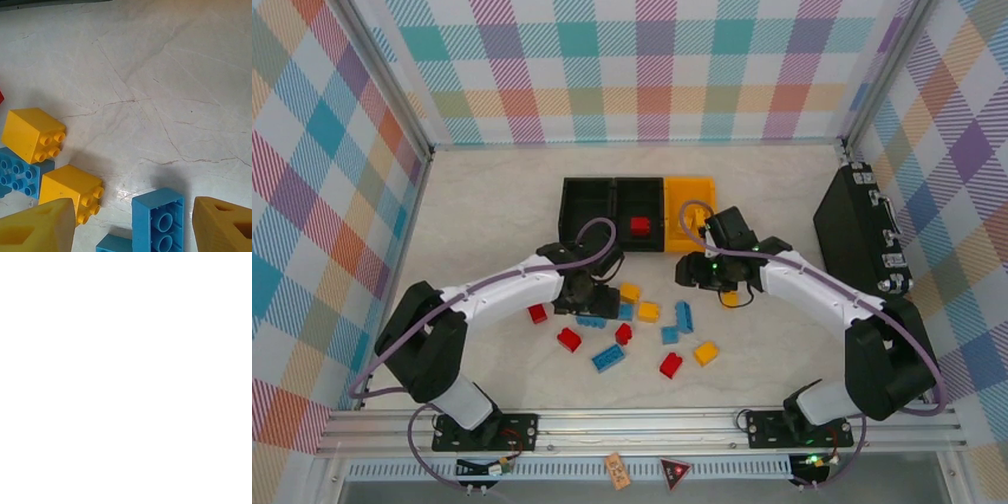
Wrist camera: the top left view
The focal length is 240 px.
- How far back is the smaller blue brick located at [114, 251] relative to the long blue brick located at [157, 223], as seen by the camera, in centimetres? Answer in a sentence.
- The smaller blue brick located at [114, 251] is farther by 3.1cm.
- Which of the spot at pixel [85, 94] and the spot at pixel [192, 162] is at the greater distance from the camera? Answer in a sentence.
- The spot at pixel [85, 94] is the more distant one.
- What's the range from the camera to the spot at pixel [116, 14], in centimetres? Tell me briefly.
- 18.0cm.
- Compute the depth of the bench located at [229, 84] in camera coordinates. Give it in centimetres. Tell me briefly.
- Estimated at 15.1cm.
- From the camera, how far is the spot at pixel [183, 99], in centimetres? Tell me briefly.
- About 16.5cm from the camera.
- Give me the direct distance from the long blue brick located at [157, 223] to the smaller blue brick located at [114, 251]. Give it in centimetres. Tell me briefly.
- roughly 5.4cm
